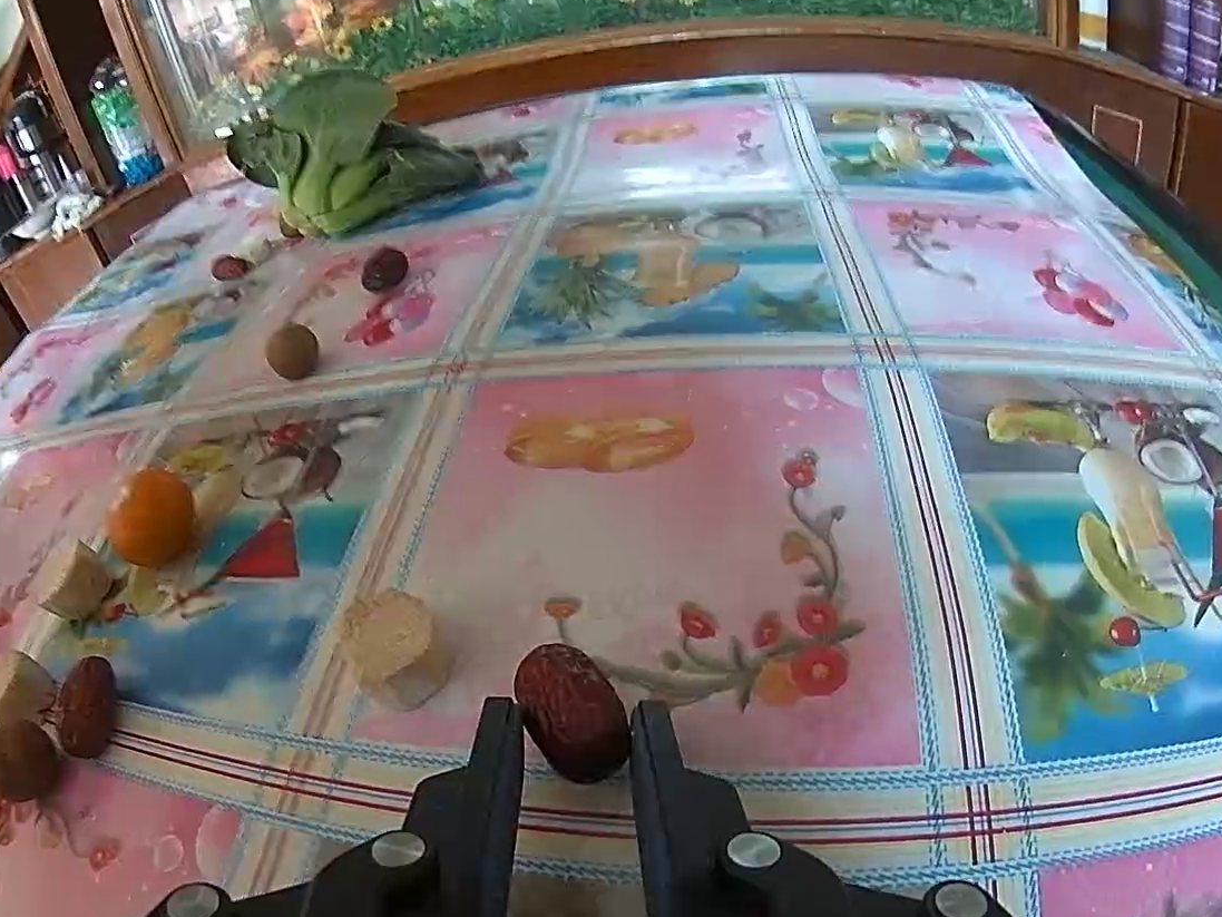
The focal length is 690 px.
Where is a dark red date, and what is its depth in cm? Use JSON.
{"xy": [573, 713], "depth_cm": 11.8}
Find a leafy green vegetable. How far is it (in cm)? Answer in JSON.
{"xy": [344, 162], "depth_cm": 33.5}
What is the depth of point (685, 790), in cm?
9.1
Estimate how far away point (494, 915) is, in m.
0.07
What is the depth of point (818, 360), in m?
0.20
